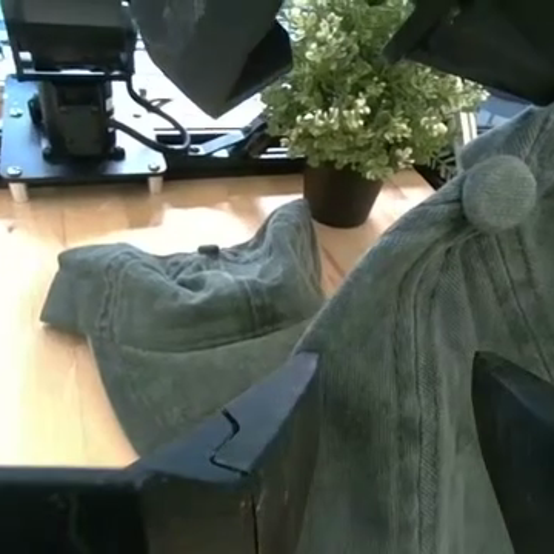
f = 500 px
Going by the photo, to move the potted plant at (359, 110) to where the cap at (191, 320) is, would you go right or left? Left
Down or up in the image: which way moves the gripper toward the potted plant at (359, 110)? Up
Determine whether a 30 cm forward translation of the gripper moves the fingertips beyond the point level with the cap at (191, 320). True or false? True
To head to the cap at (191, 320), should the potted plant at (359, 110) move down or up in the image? Down
